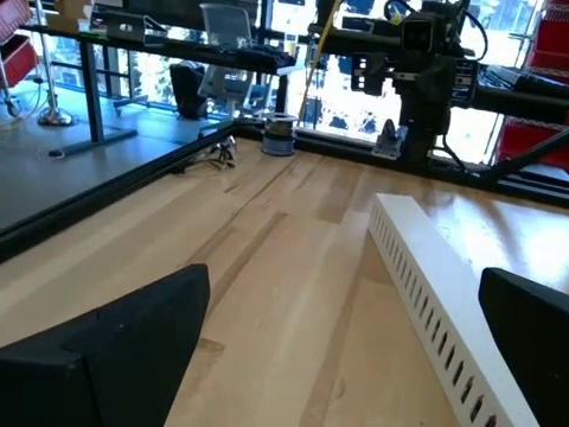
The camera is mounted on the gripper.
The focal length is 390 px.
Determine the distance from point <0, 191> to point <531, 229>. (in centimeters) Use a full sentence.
From point <0, 191> to point <531, 229> it is 250cm.
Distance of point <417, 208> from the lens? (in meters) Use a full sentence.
Point <417, 208> appears at a camera distance of 0.47m.
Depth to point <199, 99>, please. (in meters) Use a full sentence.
The depth of point <199, 99> is 3.64m.
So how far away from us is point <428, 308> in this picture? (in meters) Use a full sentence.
The camera sees point <428, 308> at a depth of 0.32m.
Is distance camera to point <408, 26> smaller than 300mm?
no
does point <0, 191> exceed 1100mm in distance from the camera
yes
